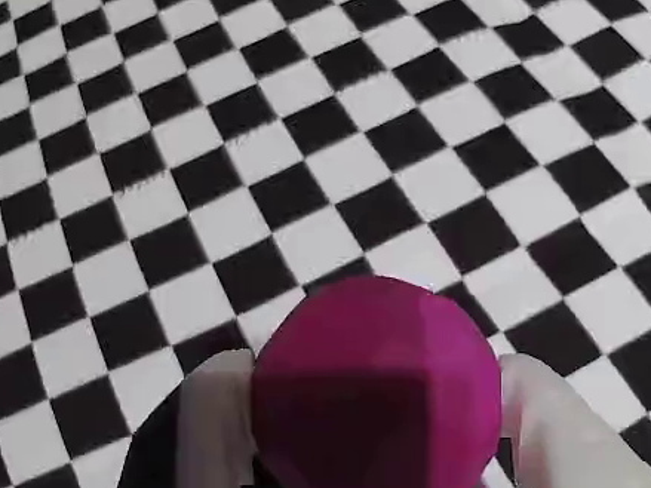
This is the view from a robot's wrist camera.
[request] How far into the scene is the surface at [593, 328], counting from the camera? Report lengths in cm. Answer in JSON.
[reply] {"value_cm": 21.0}
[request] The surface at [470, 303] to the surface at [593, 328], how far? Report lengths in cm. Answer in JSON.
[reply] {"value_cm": 3.4}
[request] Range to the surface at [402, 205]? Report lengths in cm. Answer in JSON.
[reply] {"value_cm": 24.0}
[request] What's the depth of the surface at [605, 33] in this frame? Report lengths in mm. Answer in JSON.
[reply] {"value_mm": 270}
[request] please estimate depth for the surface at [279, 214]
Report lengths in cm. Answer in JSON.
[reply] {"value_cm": 24.4}
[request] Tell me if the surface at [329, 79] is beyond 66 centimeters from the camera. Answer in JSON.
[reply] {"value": false}
